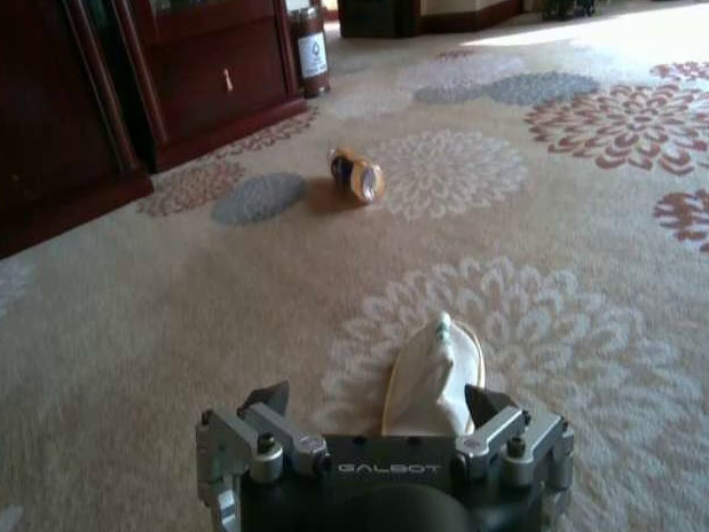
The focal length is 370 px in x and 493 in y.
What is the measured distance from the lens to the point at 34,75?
88.7cm

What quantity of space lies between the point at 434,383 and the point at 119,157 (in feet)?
3.354

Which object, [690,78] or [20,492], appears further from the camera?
[690,78]

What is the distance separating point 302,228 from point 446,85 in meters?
0.985

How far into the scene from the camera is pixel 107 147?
101.0 cm

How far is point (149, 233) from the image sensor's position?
0.885 metres

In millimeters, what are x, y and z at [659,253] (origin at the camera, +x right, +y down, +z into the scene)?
(465, -14, 561)

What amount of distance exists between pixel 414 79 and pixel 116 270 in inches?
52.00

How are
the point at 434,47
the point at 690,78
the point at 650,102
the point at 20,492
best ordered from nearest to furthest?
the point at 20,492, the point at 650,102, the point at 690,78, the point at 434,47

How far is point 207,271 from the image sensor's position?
2.376 ft

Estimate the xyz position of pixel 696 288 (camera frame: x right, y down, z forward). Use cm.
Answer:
(46.6, 2.3, 49.9)

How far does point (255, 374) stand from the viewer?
1.664ft

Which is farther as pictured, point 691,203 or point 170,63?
point 170,63

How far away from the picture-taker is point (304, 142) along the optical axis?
121.6 cm

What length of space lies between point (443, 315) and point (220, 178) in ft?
2.748

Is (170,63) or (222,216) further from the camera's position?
(170,63)

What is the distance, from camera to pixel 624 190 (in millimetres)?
708

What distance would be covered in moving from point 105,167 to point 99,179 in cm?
3.0

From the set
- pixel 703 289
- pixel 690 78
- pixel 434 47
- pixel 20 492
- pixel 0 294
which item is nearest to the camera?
pixel 20 492

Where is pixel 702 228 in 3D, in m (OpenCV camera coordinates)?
(0.560, -0.045, 0.591)

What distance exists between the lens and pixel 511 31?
2234 millimetres

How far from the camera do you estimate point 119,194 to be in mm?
1036

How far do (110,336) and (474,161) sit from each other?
0.811 meters
